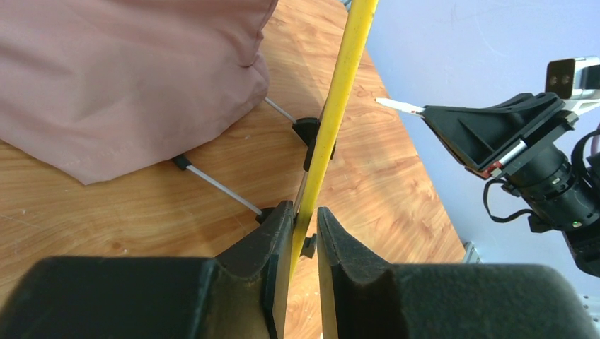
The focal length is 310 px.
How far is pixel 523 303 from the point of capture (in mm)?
32

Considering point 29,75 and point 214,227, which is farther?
point 214,227

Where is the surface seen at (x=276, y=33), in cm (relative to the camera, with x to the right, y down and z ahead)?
(-4.7, -22.3, 48.8)

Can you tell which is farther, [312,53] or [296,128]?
[312,53]

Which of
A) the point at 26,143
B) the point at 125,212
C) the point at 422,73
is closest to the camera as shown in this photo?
the point at 26,143

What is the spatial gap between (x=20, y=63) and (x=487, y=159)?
37.9 centimetres

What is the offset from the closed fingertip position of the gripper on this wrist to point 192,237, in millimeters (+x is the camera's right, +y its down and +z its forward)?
(-94, 36, 105)

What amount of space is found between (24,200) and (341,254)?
21.0cm

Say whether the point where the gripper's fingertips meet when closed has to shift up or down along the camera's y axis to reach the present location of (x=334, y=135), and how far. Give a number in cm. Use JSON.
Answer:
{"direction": "up", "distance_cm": 3.2}

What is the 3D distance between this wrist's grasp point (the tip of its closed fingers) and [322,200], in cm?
25.6

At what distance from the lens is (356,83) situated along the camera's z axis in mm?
643

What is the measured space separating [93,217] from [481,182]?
2.601 ft

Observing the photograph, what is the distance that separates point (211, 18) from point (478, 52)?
67.4 cm

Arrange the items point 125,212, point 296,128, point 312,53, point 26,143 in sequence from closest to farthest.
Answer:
point 26,143 < point 125,212 < point 296,128 < point 312,53

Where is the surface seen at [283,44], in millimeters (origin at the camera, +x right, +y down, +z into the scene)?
(-35, -205, 489)

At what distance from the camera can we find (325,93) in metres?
0.527

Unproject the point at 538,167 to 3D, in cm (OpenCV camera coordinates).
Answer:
(23.4, -0.6, 30.3)

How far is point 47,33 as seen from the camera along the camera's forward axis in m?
0.191

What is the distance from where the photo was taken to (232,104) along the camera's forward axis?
0.309 m

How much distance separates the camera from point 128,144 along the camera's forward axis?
22.9 centimetres

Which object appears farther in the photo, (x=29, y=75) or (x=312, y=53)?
(x=312, y=53)

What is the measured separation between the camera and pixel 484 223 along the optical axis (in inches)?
29.93

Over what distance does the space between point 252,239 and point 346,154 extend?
412mm

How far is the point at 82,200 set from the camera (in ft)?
0.683

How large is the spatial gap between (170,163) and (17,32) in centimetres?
12.6

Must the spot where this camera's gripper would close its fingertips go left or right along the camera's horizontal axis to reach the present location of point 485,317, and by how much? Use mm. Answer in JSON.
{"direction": "right", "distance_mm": 19}

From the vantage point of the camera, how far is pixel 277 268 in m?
0.082
